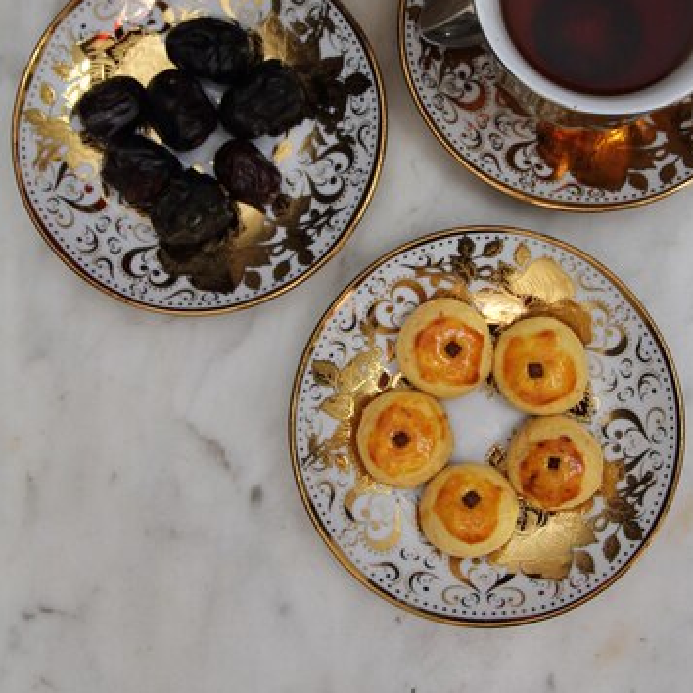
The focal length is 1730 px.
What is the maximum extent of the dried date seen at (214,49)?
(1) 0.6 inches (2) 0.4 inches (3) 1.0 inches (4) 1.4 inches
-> (4) 1.4 inches
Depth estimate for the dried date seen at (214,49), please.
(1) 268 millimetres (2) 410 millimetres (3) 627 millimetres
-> (3) 627 millimetres
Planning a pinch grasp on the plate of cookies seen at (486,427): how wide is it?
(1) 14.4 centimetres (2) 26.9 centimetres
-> (1) 14.4 centimetres
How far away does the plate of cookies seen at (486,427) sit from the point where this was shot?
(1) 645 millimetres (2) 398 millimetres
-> (1) 645 millimetres
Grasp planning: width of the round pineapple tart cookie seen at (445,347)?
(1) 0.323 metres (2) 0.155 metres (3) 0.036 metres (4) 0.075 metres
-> (3) 0.036 metres
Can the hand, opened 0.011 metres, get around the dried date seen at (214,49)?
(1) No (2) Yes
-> (1) No
